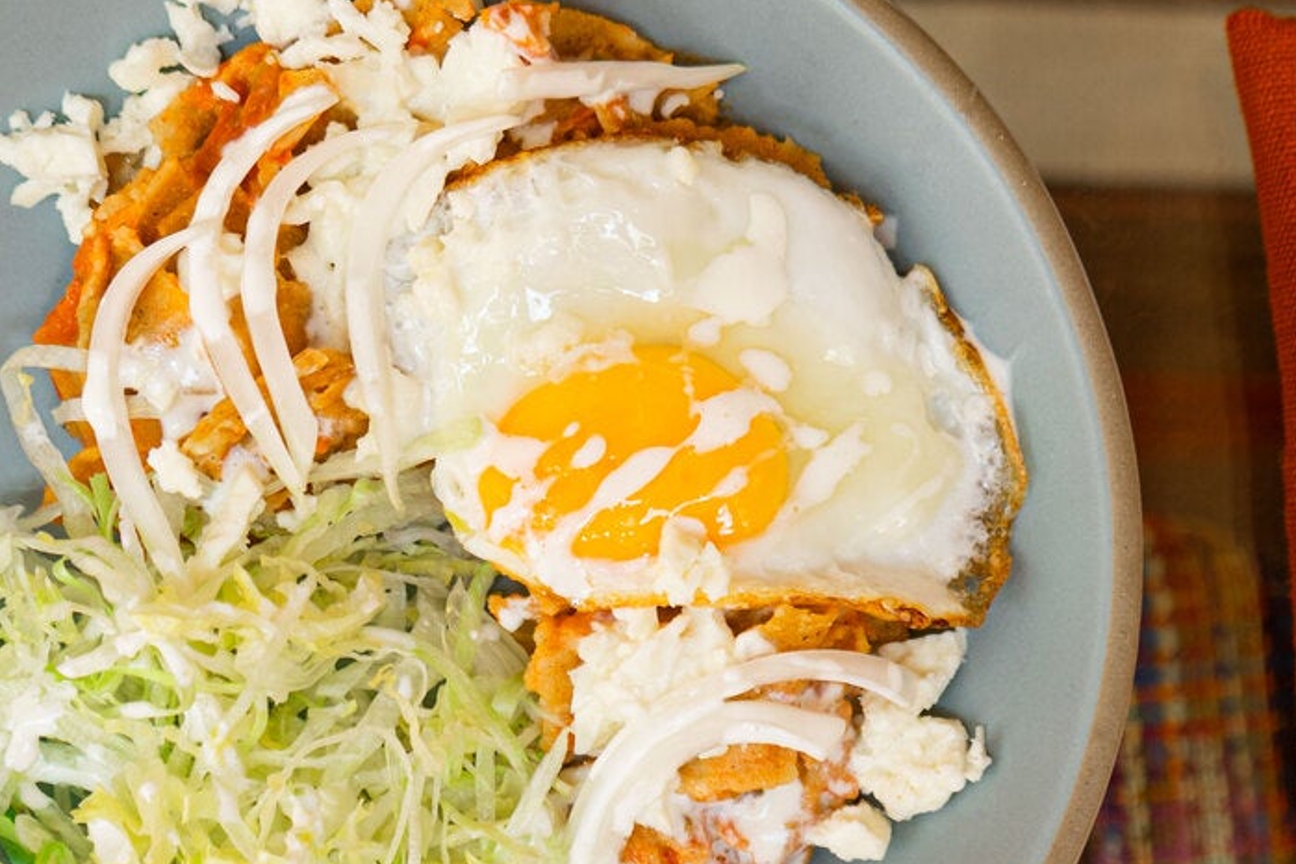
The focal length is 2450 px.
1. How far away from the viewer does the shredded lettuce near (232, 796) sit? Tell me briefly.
Along the camera's viewing axis, the shredded lettuce near (232, 796) is 38.7 centimeters out.
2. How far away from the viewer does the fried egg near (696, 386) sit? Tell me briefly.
Along the camera's viewing axis, the fried egg near (696, 386) is 36.1 centimeters out.
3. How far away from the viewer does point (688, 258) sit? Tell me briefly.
Along the camera's viewing axis, point (688, 258) is 36.6 centimeters out.
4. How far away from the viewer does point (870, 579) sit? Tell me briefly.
Along the camera's viewing axis, point (870, 579) is 37.1 centimeters out.
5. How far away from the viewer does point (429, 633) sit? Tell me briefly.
Along the camera's viewing axis, point (429, 633) is 39.3 centimeters out.
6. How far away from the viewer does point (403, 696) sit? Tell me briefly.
Along the camera's viewing axis, point (403, 696) is 38.7 centimeters out.
